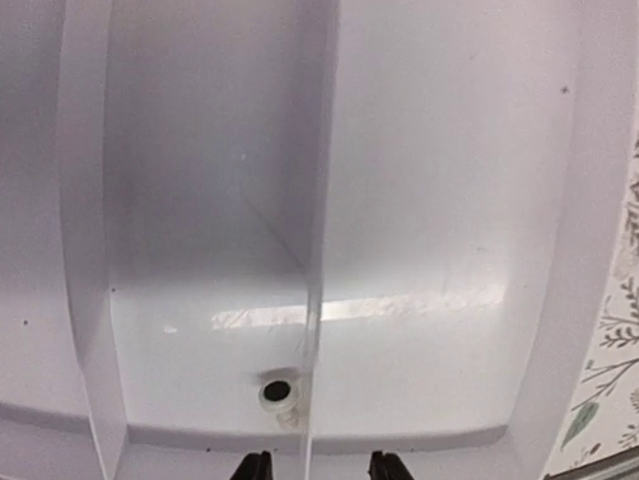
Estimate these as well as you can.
**Question:** Can you tell how far pixel [94, 18] is from the camera in meters? Leave out the unit.
**Answer:** 0.127

**Question:** At what distance from the camera does pixel [84, 415] appear in meters? Leave out the unit.
**Answer:** 0.166

**Question:** What's the camera's distance to pixel [186, 276] in meters? Leave out the unit.
**Answer:** 0.155

